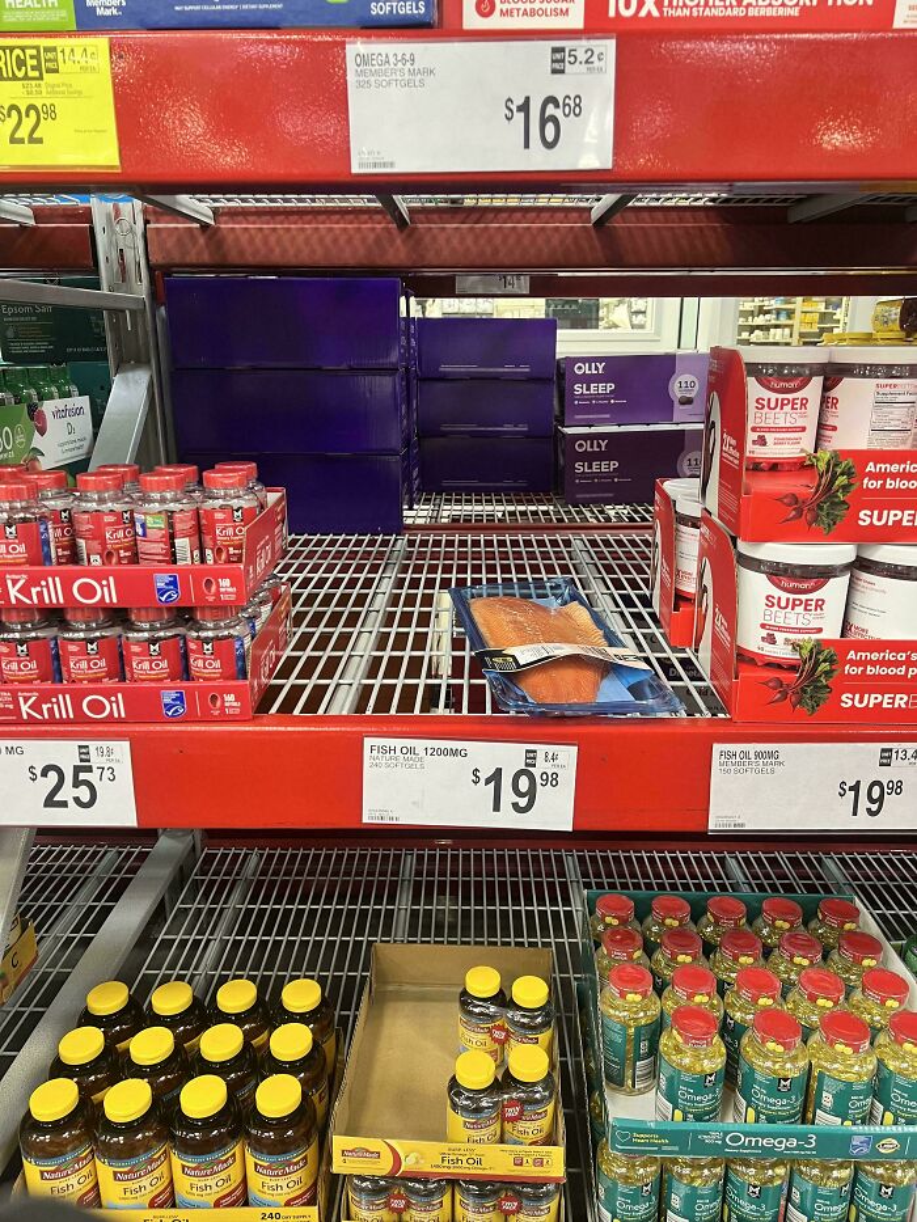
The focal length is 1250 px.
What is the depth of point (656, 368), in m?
1.862
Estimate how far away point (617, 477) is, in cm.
186.5
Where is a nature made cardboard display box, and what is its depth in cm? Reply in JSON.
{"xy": [425, 1069], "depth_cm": 135.0}
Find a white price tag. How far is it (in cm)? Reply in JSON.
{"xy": [481, 106], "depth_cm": 94.3}
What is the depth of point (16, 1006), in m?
1.430
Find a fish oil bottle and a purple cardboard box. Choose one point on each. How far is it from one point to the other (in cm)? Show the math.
Fish oil bottle: pixel (629, 1028), depth ≈ 121.7 cm
Purple cardboard box: pixel (283, 321), depth ≈ 153.9 cm
Offset in the image plane ≈ 85.7 cm
Depth offset = 153.9 - 121.7 = 32.2 cm
Total distance = √(offset in the image plane² + depth offset²) = √(85.7² + 32.2²) = 91.5 cm
